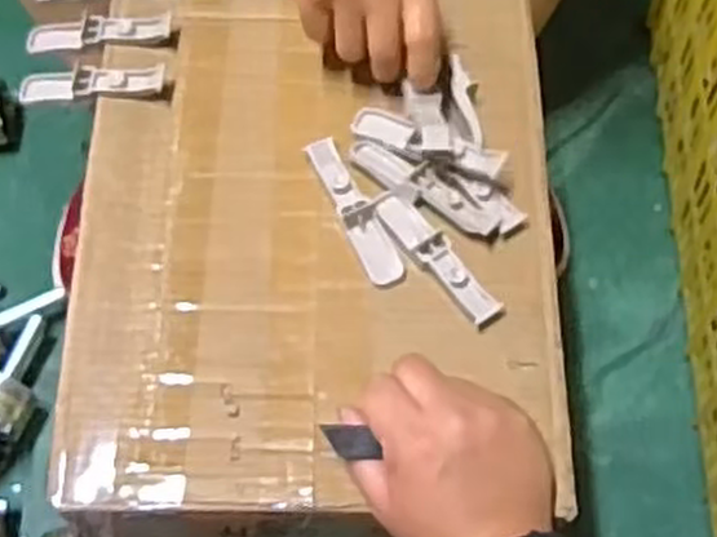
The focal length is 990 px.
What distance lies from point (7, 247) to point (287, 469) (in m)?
0.519

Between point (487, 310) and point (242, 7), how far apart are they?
261 millimetres

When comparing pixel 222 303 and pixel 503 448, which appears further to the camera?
pixel 222 303

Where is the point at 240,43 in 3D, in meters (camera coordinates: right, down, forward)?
(-0.075, -0.144, 0.640)

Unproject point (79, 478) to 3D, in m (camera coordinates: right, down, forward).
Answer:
(-0.144, 0.108, 0.505)

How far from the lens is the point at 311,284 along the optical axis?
1.865 feet

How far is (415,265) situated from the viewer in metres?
0.569

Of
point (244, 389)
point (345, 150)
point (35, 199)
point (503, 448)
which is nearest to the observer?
point (503, 448)

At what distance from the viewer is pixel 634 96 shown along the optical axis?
1.032 m

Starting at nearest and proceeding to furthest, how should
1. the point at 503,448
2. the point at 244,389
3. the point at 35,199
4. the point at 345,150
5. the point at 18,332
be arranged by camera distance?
the point at 503,448 → the point at 244,389 → the point at 345,150 → the point at 18,332 → the point at 35,199

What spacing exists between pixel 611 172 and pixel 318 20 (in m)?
0.489

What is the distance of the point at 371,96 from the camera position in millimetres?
634

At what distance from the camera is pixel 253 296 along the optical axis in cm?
56.6

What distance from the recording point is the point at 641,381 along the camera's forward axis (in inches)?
35.05

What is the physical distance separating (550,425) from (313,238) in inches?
6.82

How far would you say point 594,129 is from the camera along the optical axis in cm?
100.3

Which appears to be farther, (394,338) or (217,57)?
(217,57)

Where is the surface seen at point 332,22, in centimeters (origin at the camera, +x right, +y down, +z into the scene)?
(-1.5, -14.4, 58.5)

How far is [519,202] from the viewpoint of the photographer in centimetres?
60.2

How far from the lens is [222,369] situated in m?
0.544

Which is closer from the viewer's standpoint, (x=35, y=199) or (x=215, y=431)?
(x=215, y=431)

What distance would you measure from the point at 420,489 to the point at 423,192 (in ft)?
0.616

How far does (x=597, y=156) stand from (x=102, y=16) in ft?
1.747
